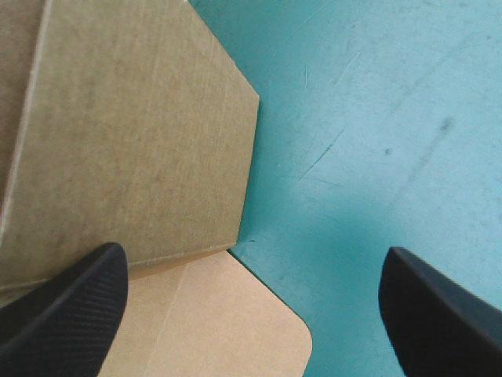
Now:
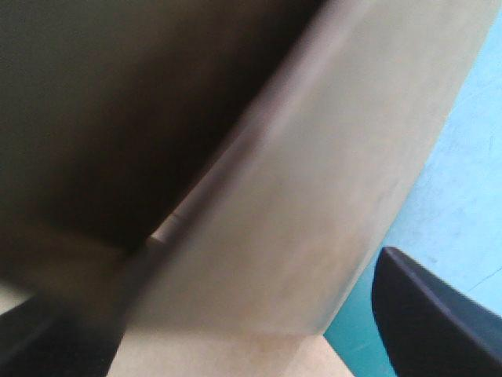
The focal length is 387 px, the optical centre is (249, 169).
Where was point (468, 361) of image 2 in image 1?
on the gripper
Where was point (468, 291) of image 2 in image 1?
[304, 176]
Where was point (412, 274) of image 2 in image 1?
on the gripper
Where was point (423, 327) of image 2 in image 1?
on the gripper
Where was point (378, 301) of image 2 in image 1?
on the gripper
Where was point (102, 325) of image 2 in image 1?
on the gripper
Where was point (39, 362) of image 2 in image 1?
on the gripper
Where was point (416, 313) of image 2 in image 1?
on the gripper
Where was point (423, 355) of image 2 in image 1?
on the gripper
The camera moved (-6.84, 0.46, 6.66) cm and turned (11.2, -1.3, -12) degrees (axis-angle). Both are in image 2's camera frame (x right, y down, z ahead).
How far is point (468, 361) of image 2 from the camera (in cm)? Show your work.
Same point in image 1: it moves with the camera, so can't triangulate
Estimated depth ≈ 7.3 cm
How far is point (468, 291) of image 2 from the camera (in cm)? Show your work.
Same point in image 1: (304, 176)
Lens distortion: small
Corrected for the turn = (304, 176) rotated by (-11.2, 1.3, 12) degrees = (304, 265)
Shift in x = 304 - 468 = -164 px
Pixels from centre = 304 - 249 = 55 px
Depth = (focal length × move right - pixels from centre × move ahead) / shift = (387 × (-6.84) - 55 × 6.66) / (-164) = (-2647.08 - 366.3) / (-164) = -3013.38 / (-164) = 18.4 cm
